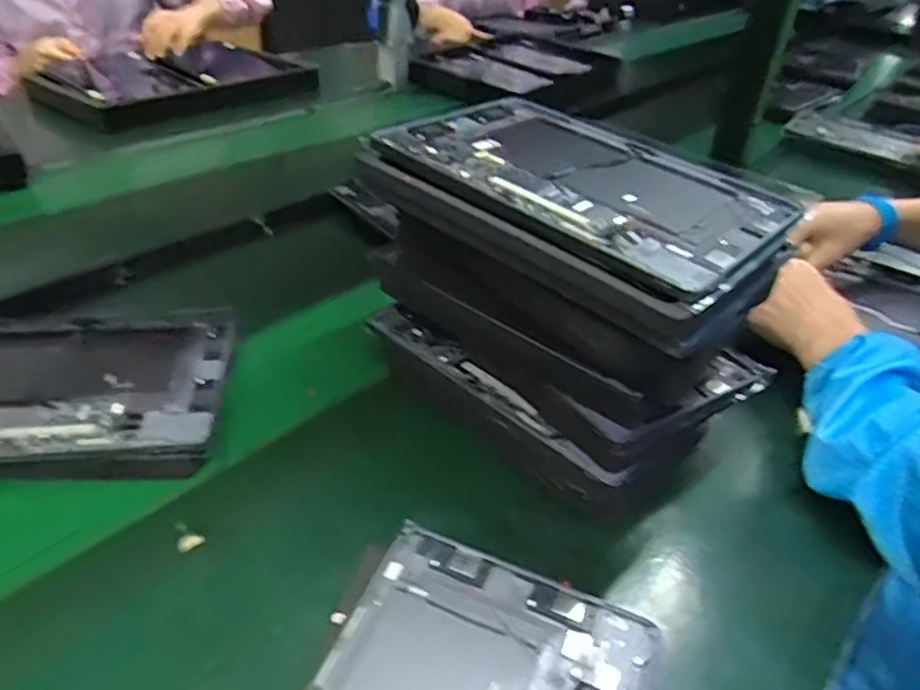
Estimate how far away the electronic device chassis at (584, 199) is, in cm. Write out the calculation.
Edges: (418, 120), (758, 267)
True size ≈ 25.7 cm
Size in the image = sqrt((758 - 418)^2 + (267 - 120)^2) = 370 px
Focal length ≈ 660 px
Depth = focal length * true size / size in the image = 660 * 25.7 / 370 = 45.8 cm
